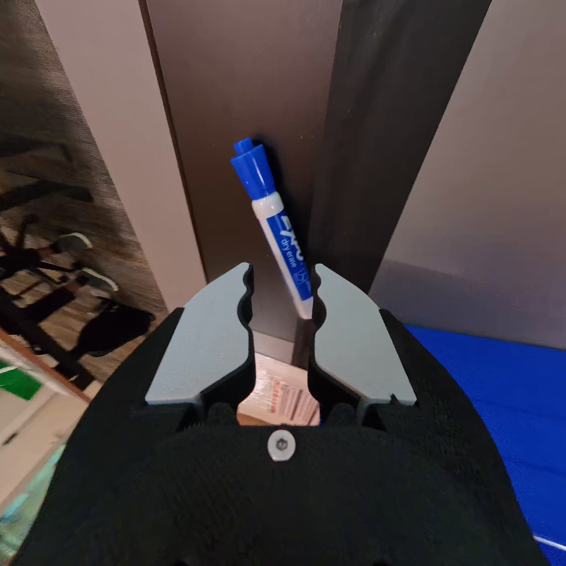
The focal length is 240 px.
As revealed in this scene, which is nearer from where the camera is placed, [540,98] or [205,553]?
[205,553]

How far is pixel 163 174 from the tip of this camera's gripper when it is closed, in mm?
104

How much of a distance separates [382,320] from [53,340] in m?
1.729

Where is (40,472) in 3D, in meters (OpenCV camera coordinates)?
(-4.051, 3.156, 3.963)

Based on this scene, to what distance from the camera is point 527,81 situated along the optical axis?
0.085 m

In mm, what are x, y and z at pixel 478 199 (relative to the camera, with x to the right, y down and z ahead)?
(92, -40, 112)

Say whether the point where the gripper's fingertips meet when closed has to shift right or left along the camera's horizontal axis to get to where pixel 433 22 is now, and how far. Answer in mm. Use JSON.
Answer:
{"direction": "right", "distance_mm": 53}

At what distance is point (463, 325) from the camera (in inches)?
6.28

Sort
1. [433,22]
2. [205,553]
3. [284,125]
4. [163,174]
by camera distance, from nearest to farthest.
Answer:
[205,553], [433,22], [284,125], [163,174]

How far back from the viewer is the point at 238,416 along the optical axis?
44.7cm

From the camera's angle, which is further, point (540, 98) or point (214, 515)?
point (540, 98)

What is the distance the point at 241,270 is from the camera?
0.117 metres

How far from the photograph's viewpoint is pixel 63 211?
4.719ft

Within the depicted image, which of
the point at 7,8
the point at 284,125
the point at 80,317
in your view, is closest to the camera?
the point at 284,125

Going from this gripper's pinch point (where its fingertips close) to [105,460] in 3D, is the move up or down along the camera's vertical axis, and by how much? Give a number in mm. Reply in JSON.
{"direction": "down", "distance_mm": 46}

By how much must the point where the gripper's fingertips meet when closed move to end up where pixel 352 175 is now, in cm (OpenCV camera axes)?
(3.6, -4.7, -2.1)

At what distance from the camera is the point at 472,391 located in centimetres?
12.1

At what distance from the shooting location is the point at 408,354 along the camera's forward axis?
7.5 centimetres

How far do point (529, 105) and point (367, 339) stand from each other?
106mm

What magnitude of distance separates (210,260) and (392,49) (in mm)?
165

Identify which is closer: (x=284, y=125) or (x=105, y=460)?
(x=105, y=460)

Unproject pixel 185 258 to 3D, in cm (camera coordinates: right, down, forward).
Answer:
(-8.5, -2.2, 20.8)

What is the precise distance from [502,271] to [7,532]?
6.730 m

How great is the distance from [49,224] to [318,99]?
7.133 feet

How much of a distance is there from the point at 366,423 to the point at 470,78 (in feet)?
0.415

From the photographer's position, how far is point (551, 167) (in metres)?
0.097

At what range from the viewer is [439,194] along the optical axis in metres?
0.116
